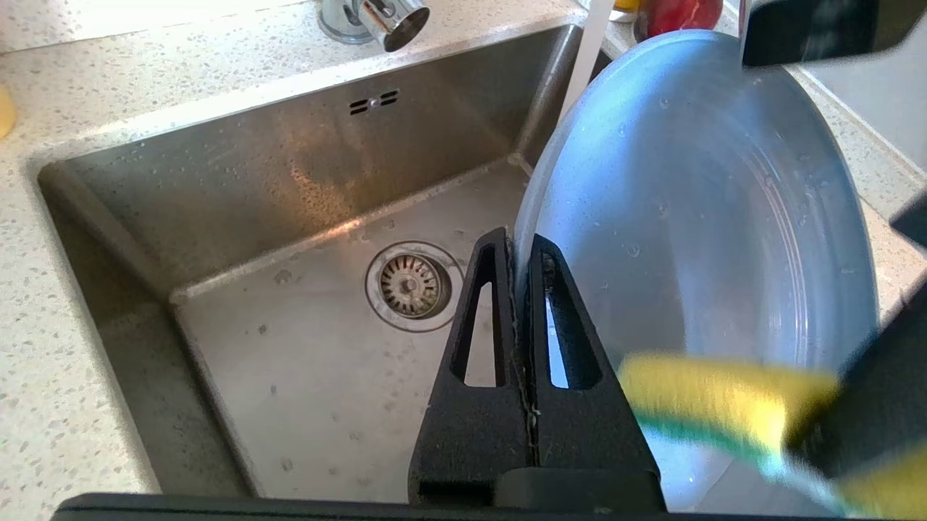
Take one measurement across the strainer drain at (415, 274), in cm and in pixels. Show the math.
Physical size ≈ 10.5 cm
Endpoints: (400, 328), (424, 243)
Size in the image = √((424 − 400)² + (328 − 243)²) = 88 px
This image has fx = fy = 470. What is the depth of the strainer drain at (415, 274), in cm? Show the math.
Distance = focal length × physical size / size in the image = 470 × 10.5 / 88 = 56.1 cm
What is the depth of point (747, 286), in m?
0.253
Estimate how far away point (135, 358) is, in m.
0.291
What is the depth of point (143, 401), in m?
0.268
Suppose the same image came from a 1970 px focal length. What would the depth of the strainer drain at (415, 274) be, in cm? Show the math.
Distance = focal length × physical size / size in the image = 1970 × 10.5 / 88 = 235.1 cm
